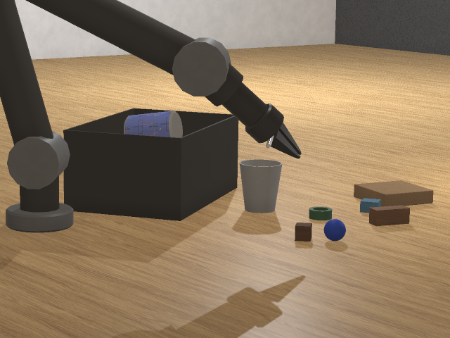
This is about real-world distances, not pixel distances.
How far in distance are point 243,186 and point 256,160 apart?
7.7 centimetres

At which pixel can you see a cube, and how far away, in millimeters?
[303, 232], 2381 millimeters

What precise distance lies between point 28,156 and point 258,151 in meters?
1.099

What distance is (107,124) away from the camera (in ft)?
9.165

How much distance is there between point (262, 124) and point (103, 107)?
76.53 inches

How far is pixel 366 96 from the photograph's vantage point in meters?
4.670

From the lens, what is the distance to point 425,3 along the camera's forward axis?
6527 millimetres

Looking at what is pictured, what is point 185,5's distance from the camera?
6369 millimetres

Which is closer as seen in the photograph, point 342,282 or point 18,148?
point 342,282

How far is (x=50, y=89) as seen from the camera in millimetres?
4717

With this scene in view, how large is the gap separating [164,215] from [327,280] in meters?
0.535

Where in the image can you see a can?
(155, 124)

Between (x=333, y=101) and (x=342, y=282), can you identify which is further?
(x=333, y=101)

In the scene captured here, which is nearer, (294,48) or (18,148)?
(18,148)

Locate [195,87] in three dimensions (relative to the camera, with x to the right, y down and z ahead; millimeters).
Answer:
(-55, -149, 2293)

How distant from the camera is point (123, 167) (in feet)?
8.392

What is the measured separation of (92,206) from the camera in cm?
259.5

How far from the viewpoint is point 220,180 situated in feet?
9.085

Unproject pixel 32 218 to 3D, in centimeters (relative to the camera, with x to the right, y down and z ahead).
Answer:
(-37.0, 9.5, 240.8)
